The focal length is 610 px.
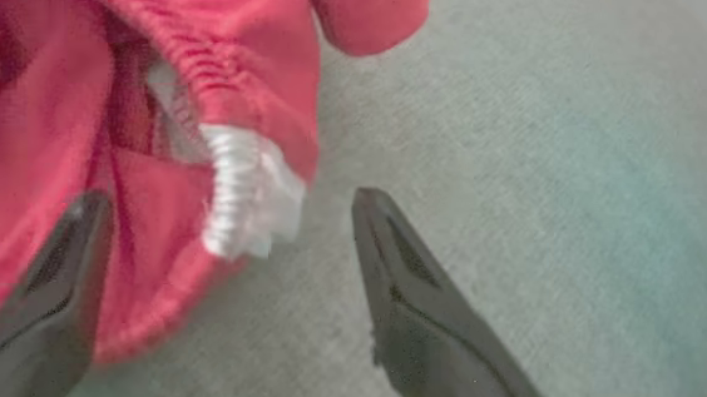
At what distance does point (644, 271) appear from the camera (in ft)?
0.73

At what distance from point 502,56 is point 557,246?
0.09 meters

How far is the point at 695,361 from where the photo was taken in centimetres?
21.4

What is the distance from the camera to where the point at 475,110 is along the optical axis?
0.23 m

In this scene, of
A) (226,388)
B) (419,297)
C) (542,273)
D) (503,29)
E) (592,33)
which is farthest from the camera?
(592,33)

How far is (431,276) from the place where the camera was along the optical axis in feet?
0.30

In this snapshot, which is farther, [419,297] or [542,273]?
[542,273]

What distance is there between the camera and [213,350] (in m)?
0.12

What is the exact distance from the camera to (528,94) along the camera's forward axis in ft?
0.83

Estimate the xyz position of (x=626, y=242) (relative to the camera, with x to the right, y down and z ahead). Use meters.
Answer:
(0.089, 0.014, 0.227)

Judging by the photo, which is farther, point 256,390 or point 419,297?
point 256,390

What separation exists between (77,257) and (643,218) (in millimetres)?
212

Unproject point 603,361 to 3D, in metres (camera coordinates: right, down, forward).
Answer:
(0.067, 0.045, 0.187)

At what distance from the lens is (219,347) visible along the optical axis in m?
0.12

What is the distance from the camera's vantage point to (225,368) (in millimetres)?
118

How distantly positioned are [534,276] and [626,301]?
0.04 metres

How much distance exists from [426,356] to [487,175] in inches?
5.04

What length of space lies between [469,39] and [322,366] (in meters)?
0.17

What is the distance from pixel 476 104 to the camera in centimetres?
22.8

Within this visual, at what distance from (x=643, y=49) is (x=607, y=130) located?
113 mm

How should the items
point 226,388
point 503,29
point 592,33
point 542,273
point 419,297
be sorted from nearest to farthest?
point 419,297 < point 226,388 < point 542,273 < point 503,29 < point 592,33

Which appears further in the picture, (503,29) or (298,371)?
(503,29)

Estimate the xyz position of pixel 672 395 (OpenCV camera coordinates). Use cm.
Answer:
(9.0, 5.6, 19.8)
